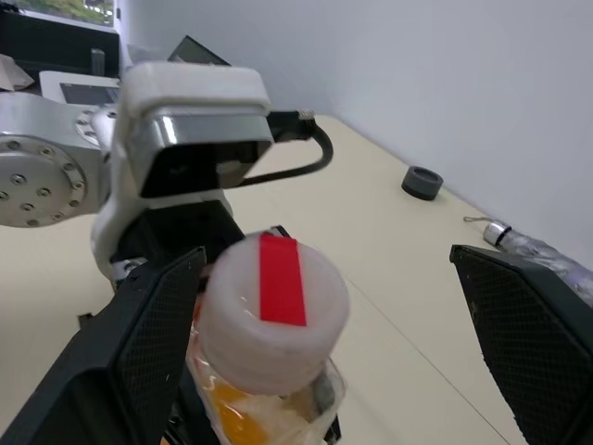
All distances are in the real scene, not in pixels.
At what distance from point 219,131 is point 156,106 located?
0.020m

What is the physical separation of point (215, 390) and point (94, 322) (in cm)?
5.7

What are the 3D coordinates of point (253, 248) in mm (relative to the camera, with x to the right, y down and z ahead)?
(-11, 8, 107)

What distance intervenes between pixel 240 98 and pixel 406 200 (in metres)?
0.550

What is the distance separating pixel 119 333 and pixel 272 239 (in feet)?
0.188

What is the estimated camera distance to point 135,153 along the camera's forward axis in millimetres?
122

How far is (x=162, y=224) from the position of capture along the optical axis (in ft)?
0.496

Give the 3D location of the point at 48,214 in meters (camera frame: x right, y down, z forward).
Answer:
(-0.135, -0.005, 0.201)

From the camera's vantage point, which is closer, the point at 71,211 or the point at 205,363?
the point at 205,363

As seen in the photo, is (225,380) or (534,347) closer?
(534,347)

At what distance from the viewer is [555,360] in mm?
63

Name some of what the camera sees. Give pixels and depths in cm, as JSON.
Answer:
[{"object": "red-striped white cap", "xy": [271, 301], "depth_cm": 9.7}]

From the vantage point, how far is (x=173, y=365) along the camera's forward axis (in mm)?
77

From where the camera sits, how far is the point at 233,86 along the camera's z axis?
0.123m

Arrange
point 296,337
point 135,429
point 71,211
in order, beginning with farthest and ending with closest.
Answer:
1. point 71,211
2. point 296,337
3. point 135,429

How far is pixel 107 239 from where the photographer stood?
164mm

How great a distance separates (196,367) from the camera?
4.36 inches

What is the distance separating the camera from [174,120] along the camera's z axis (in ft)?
0.365
